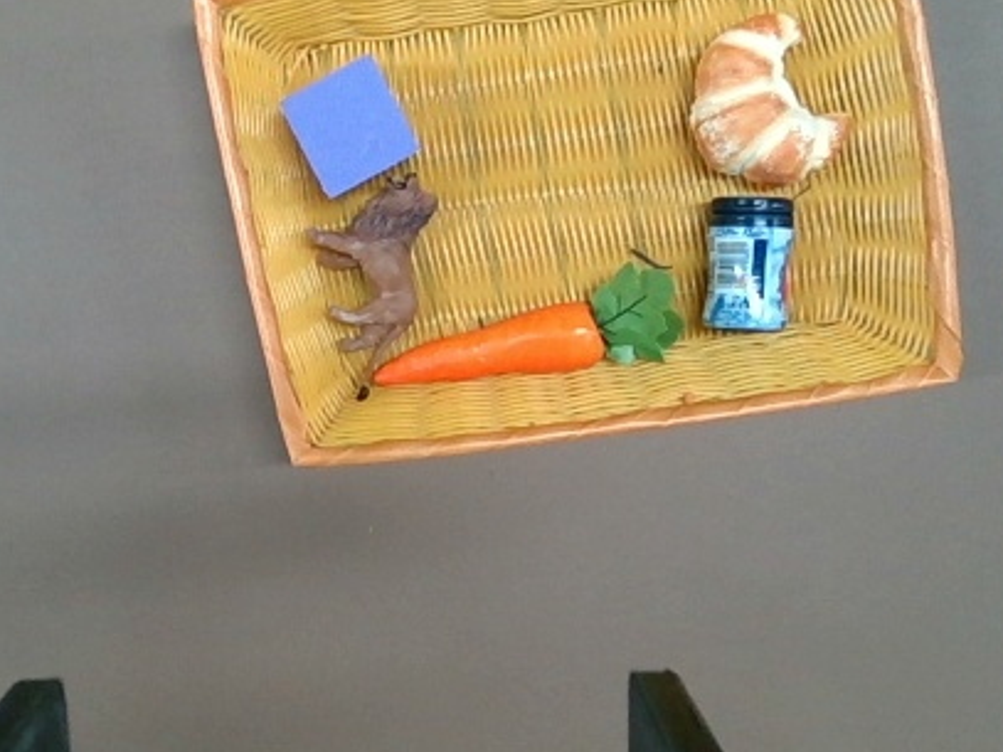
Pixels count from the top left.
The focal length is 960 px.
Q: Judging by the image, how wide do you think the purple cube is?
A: About 5.8 cm
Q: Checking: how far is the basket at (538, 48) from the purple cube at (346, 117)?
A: About 13.6 cm
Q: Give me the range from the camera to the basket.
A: About 58.5 cm
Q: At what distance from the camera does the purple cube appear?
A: About 53.5 cm
